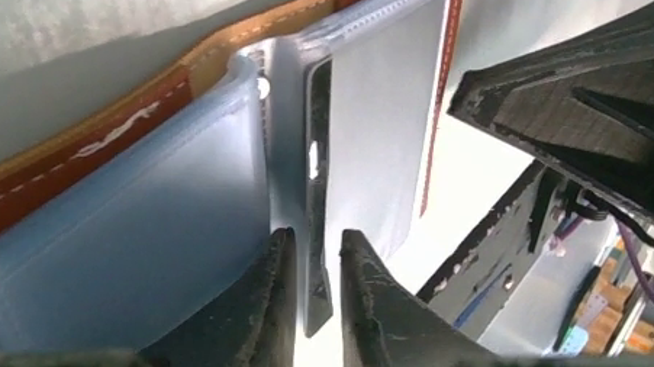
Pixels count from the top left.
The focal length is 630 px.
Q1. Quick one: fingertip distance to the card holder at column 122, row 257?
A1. 2.1 inches.

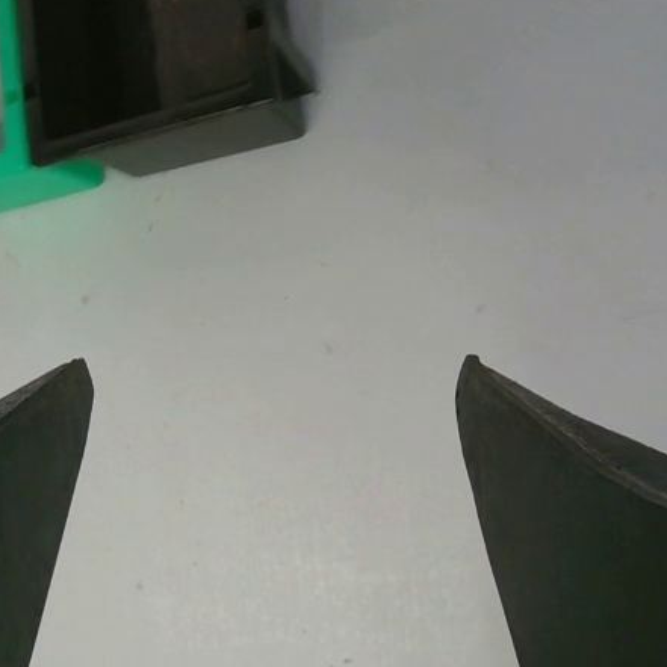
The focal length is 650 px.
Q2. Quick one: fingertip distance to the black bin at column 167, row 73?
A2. 9.6 inches.

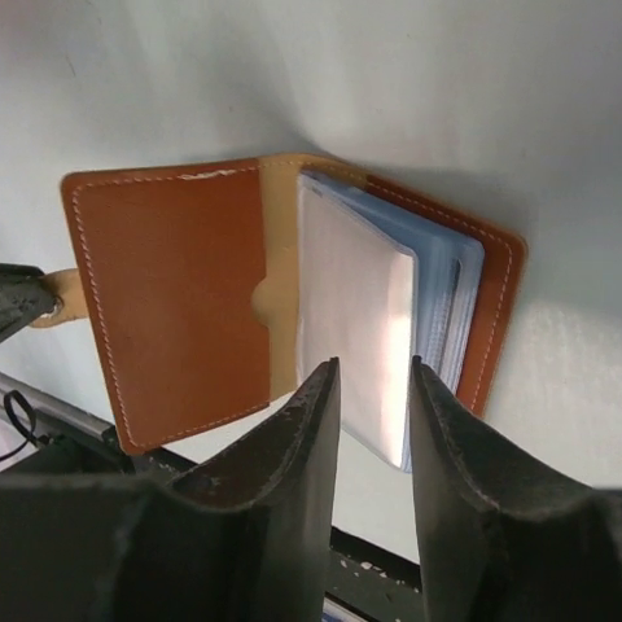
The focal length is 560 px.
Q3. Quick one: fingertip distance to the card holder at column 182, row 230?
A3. 3.1 inches.

